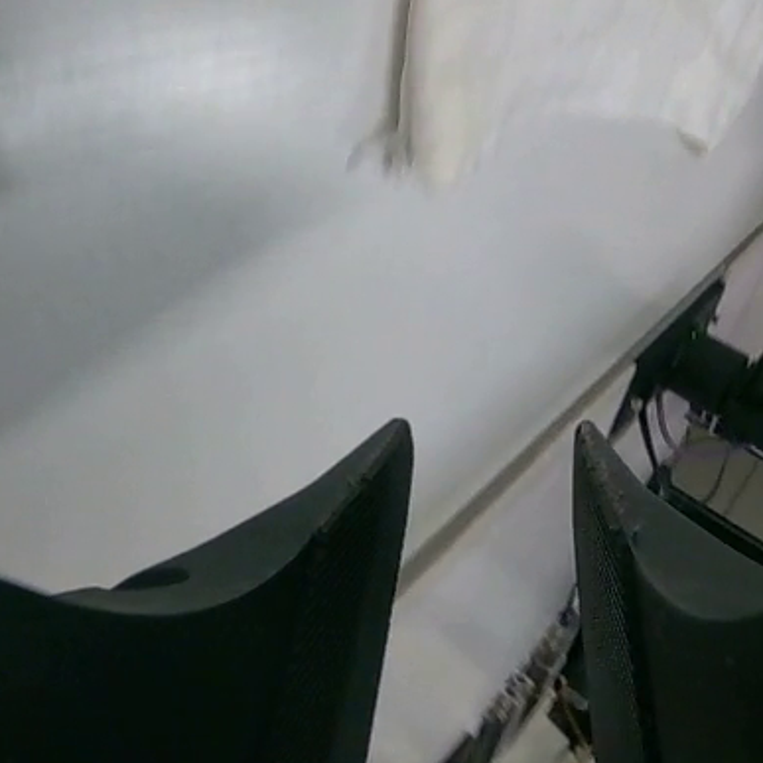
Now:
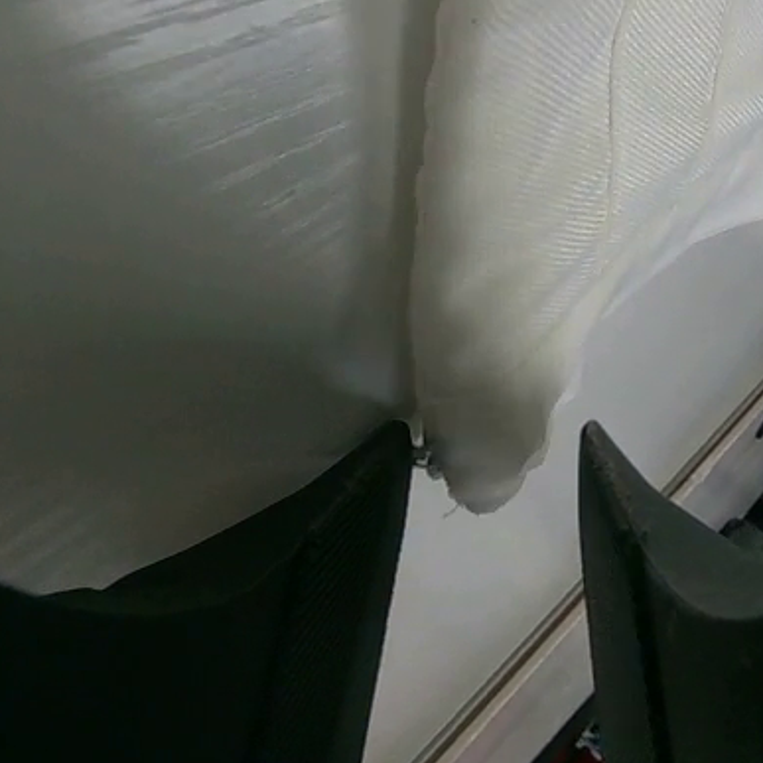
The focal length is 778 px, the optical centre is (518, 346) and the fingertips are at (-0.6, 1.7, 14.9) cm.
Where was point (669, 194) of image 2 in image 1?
[550, 46]
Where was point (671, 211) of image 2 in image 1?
[552, 60]
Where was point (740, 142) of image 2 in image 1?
[595, 35]
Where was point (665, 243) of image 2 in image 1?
[549, 89]
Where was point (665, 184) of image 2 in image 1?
[546, 38]
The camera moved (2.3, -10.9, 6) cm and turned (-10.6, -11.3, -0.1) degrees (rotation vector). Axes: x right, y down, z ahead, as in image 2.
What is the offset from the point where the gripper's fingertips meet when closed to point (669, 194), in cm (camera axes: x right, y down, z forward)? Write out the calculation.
Same point in image 1: (550, 46)
Lens distortion: small
Without the rotation = (550, 46) rotated by (10.6, 11.3, 0.1) degrees = (719, -147)
Disparity in y = -147 - 194 = -341 px
Pixels from centre = -147 - 346 = -493 px
Depth = (focal length * move down - pixels from centre * move ahead) / disparity = (778 * (-10.9) - (-493) * 6) / (-341) = (-8480.2 - (-2958)) / (-341) = -5522.2 / (-341) = 16.2 cm
Right of the camera = (x - centre x) * depth / focal length = (669 - 518) * 16.2 / 778 = 3.1 cm
Down from the camera = (y - centre y) * depth / focal length = (194 - 346) * 16.2 / 778 = -3.2 cm
Offset = (right, down, depth) - fingertips = (3.1, -3.2, 16.2) - (-0.6, 1.7, 14.9) = (3.7, -4.9, 1.3) cm
Would closing now pinch that exact spot? no
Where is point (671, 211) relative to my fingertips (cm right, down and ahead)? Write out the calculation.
Same point in image 1: (552, 60)
Lens distortion: small
Without the rotation = (552, 60) rotated by (10.6, 11.3, 0.1) degrees = (721, -130)
Disparity in y = -130 - 211 = -341 px
Pixels from centre = -130 - 346 = -476 px
Depth = (focal length * move down - pixels from centre * move ahead) / disparity = (778 * (-10.9) - (-476) * 6) / (-341) = (-8480.2 - (-2856)) / (-341) = -5624.2 / (-341) = 16.5 cm
Right of the camera = (x - centre x) * depth / focal length = (671 - 518) * 16.5 / 778 = 3.2 cm
Down from the camera = (y - centre y) * depth / focal length = (211 - 346) * 16.5 / 778 = -2.9 cm
Offset = (right, down, depth) - fingertips = (3.2, -2.9, 16.5) - (-0.6, 1.7, 14.9) = (3.8, -4.6, 1.6) cm
Would closing now pinch that exact spot? no
